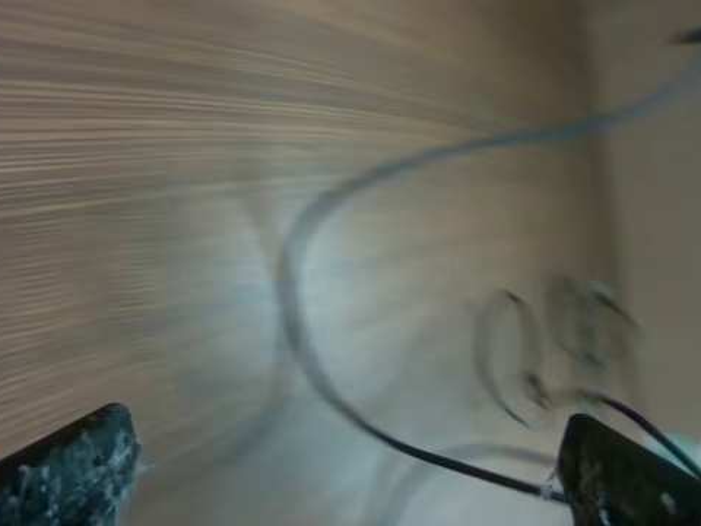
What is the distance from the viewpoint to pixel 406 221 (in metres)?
0.325

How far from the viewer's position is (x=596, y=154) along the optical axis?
28.16 inches

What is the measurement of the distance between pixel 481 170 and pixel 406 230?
0.439 feet

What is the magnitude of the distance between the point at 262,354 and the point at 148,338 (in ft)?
0.186

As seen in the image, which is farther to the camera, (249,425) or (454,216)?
(454,216)

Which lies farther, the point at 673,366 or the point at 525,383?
the point at 673,366

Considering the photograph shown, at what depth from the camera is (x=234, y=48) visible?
0.229 metres

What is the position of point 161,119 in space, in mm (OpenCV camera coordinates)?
(-79, -60, 199)

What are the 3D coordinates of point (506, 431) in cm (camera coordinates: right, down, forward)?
(13.7, 14.8, 41.3)

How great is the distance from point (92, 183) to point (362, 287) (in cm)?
15.6

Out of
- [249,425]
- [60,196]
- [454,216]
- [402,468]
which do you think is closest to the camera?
[60,196]

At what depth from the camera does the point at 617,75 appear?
794 mm

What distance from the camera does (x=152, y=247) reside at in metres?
0.191

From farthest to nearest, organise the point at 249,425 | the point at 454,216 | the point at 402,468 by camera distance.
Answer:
1. the point at 454,216
2. the point at 402,468
3. the point at 249,425

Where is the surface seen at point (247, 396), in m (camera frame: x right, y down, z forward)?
(-0.047, 0.062, 0.219)

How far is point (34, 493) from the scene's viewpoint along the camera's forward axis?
6.7cm

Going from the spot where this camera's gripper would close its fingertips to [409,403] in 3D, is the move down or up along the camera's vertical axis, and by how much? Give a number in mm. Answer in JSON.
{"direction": "down", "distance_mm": 59}

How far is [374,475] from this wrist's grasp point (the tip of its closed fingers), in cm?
20.7

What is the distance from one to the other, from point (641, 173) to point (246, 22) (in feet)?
2.516

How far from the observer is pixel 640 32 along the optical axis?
2.516 feet

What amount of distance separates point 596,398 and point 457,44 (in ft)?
1.588

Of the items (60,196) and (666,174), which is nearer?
(60,196)

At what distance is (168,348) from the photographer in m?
0.193

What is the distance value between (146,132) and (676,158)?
835 mm

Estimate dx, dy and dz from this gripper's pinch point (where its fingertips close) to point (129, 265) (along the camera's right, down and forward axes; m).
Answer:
(-0.086, -0.033, 0.089)

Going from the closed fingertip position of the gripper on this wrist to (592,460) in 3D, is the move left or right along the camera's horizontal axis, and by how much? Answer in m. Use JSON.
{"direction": "right", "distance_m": 0.043}

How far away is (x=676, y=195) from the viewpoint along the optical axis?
29.75 inches
